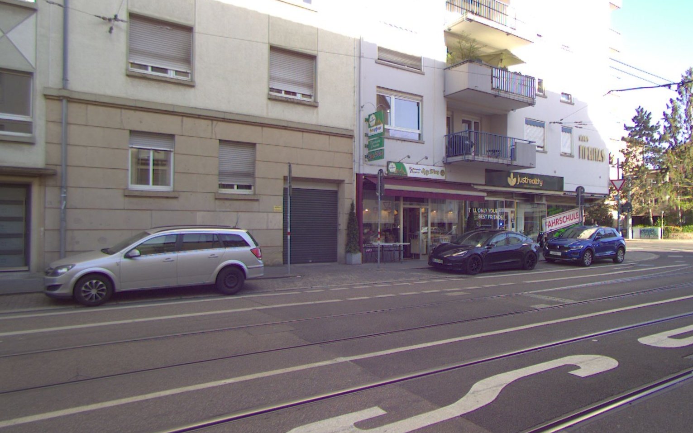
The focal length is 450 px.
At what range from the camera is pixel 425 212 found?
62.3 ft

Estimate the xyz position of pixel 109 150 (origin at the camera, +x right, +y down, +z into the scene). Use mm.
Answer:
(-6527, -1759, 12715)

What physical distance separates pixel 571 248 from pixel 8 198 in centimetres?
1842

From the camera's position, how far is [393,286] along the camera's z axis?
1110cm

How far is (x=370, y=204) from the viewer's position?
59.2 feet

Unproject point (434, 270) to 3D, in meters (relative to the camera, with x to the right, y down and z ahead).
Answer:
(2.86, 1.68, 14.24)

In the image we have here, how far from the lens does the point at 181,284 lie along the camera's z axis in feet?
36.0

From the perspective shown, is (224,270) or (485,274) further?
(485,274)

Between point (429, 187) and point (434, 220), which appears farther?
point (434, 220)

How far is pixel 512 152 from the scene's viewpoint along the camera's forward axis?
1914cm

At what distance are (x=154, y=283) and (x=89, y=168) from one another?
4759mm

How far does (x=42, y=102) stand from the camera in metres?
12.0

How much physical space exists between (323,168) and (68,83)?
778cm

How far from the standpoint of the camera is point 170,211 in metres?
13.5

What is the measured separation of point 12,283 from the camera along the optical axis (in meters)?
10.5

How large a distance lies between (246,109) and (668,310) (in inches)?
489

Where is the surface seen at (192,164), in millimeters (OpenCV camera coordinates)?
(-4662, -1500, 13813)

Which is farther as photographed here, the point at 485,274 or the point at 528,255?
the point at 528,255

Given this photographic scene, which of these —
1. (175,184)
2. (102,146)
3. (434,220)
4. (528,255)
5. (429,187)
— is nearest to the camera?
(102,146)

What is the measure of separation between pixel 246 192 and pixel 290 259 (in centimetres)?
281

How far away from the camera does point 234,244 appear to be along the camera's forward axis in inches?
420

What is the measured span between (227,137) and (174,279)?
19.4ft

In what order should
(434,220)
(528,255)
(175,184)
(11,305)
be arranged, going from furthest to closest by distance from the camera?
(434,220), (528,255), (175,184), (11,305)
